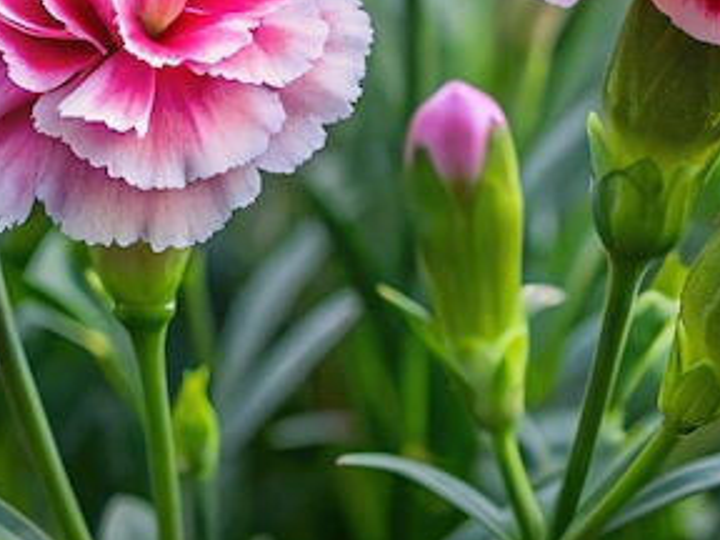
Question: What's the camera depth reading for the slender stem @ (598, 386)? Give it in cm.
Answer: 34.0

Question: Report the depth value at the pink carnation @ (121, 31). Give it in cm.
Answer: 31.1

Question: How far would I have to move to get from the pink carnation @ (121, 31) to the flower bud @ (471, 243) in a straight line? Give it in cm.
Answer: 7.3

